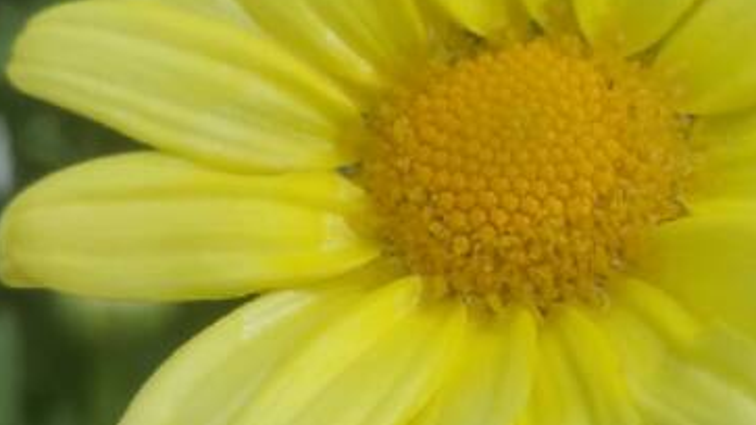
1. Along the viewing direction, how far away is the yellow petal at (175, 232) in inches? Answer in JSON.
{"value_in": 7.0}
2. How far apart are the yellow petal at (175, 232) and the spot at (659, 203) in real space, point to point in inches? Answer in JSON.
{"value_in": 1.1}
3. how far apart the orange flower center at (523, 169) and the spot at (355, 86)
Measure in inches. Answer in JSON.
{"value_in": 0.6}
